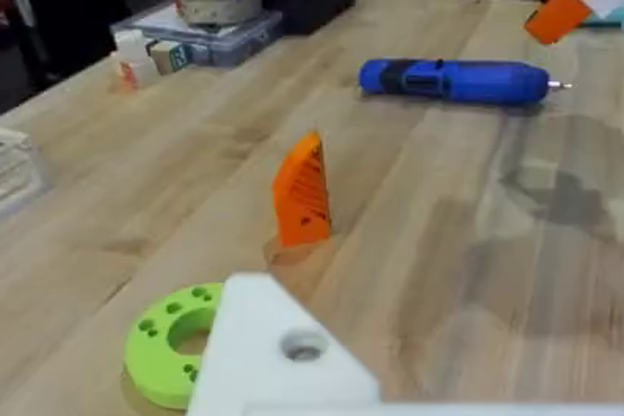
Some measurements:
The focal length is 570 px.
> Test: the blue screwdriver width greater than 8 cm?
no
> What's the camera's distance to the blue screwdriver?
60.0 cm
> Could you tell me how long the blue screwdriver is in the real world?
23.8 cm
